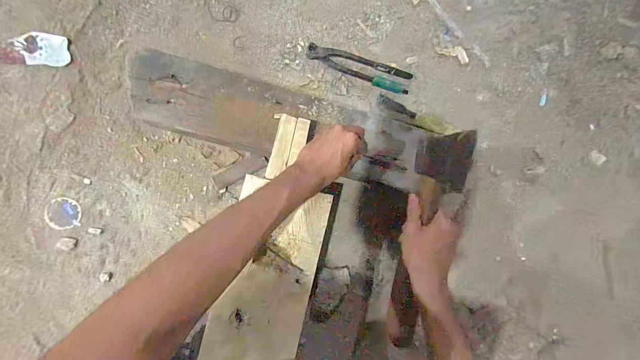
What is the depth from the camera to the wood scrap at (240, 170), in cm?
56.0
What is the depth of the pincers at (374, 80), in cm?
59.6
